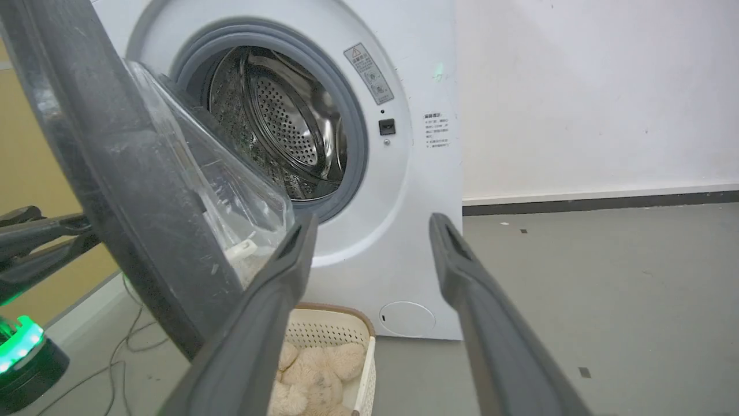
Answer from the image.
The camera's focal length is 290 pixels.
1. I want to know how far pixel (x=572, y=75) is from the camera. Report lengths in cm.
Pixel (x=572, y=75) sits about 74.5 cm away.
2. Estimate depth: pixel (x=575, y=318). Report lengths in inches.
I'd estimate 24.2 in.
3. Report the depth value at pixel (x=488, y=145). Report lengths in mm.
Roughly 879 mm from the viewpoint.
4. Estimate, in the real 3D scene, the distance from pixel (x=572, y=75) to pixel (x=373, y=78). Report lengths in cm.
About 68.3 cm apart.
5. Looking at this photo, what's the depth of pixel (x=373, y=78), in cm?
37.6 cm.
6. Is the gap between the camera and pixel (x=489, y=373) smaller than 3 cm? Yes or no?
No.
